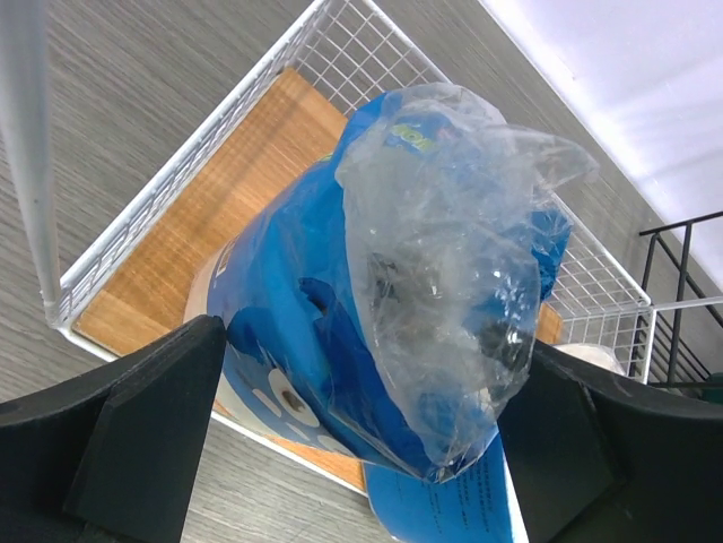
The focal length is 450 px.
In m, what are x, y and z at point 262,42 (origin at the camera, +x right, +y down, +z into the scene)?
(-0.063, -0.145, 0.277)

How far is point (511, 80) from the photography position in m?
0.42

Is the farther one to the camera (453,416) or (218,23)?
(218,23)

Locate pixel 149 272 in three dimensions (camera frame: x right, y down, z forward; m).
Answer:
(-0.102, -0.001, 0.212)

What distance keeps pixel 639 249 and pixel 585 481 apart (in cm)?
49.1

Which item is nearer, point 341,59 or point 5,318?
point 5,318

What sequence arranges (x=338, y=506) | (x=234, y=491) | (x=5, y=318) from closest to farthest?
(x=5, y=318) < (x=234, y=491) < (x=338, y=506)

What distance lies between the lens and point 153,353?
4.23 inches

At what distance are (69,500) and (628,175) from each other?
58.8cm

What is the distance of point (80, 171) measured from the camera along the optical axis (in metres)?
0.21

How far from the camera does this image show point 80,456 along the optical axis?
73 millimetres

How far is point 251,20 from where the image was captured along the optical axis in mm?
275

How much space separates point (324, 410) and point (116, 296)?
14.7 cm

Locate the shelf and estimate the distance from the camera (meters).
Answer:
(203, 226), 0.230 meters

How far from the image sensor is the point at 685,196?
53.2 cm

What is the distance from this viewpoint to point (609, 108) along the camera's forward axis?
488mm

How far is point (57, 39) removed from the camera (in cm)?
21.3

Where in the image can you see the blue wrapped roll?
[294, 317]

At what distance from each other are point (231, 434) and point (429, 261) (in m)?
0.18
